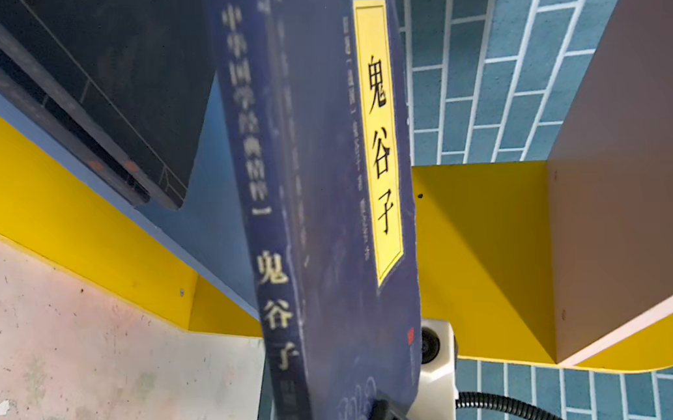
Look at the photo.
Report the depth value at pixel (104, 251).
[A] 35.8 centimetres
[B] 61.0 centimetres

[A] 35.8 centimetres

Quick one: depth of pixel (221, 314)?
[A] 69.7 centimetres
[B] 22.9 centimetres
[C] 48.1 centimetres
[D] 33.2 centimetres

[C] 48.1 centimetres

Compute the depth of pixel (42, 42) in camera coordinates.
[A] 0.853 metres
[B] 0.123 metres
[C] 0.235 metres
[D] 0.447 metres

[B] 0.123 metres

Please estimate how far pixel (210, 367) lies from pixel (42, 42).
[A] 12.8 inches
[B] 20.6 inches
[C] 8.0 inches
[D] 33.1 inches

[B] 20.6 inches

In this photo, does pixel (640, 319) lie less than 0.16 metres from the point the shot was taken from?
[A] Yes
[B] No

[B] No

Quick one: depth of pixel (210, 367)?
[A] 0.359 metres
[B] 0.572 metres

[B] 0.572 metres

